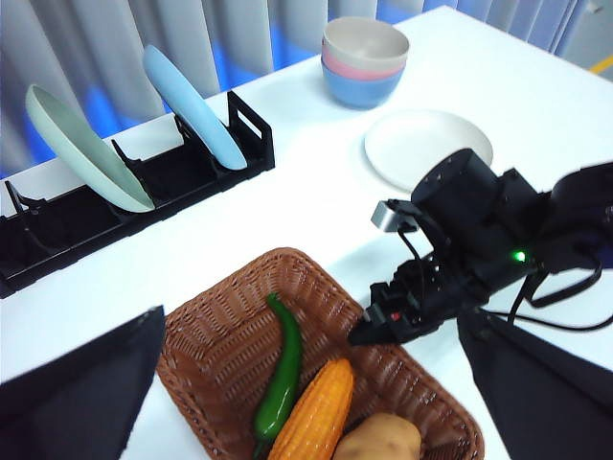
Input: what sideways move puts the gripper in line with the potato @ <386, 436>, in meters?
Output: I'd say 0.062 m right.
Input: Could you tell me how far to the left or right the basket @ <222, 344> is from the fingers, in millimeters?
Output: Roughly 103 mm left.
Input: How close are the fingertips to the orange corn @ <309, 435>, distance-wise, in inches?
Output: 11.2 in, roughly.
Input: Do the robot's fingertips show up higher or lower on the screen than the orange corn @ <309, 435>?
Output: The robot's fingertips are higher in the shot.
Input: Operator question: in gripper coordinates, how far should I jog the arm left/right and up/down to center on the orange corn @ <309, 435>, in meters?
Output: The gripper should go 0.003 m left and 0.225 m down.
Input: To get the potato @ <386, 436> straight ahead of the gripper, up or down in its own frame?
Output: For pointing at the potato @ <386, 436>, the required vertical shift in gripper coordinates is down.
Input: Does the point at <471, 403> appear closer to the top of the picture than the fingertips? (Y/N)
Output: N.
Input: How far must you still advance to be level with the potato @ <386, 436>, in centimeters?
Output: 17.3 cm more.
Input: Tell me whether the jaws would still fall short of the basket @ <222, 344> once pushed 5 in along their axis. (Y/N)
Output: Y.
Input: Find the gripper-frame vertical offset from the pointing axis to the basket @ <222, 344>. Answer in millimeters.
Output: The gripper's vertical error to the basket @ <222, 344>, expressed in its own frame, is 221 mm down.
